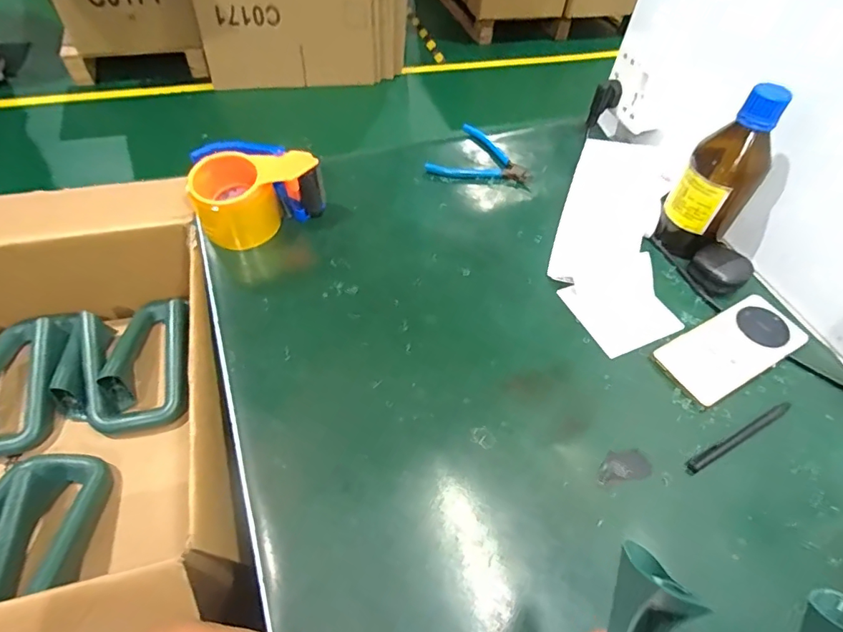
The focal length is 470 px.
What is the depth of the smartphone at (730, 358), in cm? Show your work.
Edge pixels: (675, 382), (783, 314)
True span across the view ≈ 13.4 cm
Apparent span = √((783 - 675)² + (382 - 314)²) = 128 px
Depth = focal length × true span / apparent span = 470 × 13.4 / 128 = 49.2 cm
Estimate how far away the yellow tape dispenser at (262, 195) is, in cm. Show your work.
Edge pixels: (186, 194), (324, 194)
True span across the view ≈ 16.2 cm
Apparent span = 324 - 186 = 138 px
Depth = focal length × true span / apparent span = 470 × 16.2 / 138 = 55.2 cm
